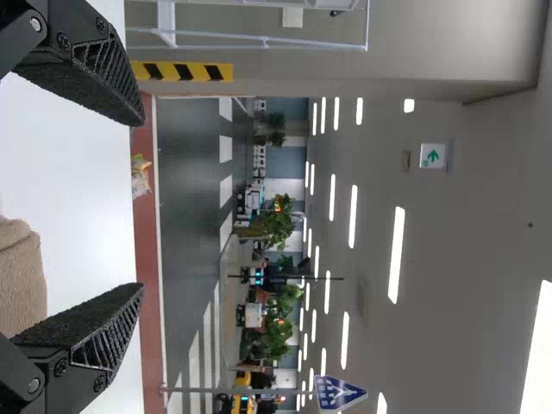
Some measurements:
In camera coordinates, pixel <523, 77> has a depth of 2.08 m.
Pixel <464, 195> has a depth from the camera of 2.90 m.
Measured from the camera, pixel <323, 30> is 2.03 m away.
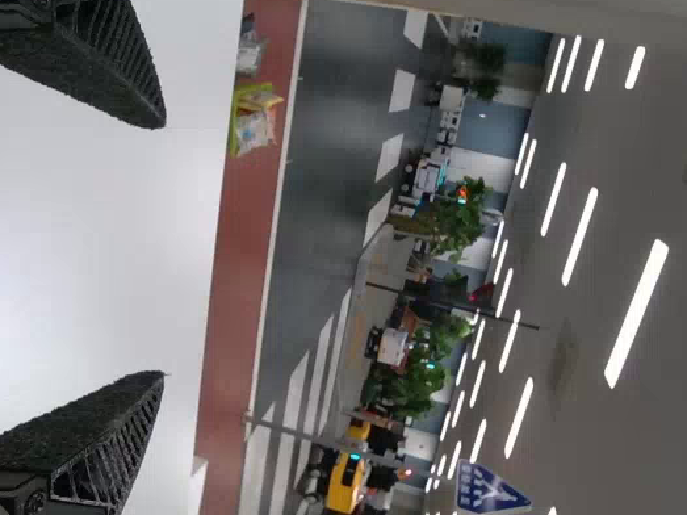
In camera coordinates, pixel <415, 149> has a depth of 10.36 m.
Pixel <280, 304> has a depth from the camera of 3.99 m.
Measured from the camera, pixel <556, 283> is 6.97 m away.
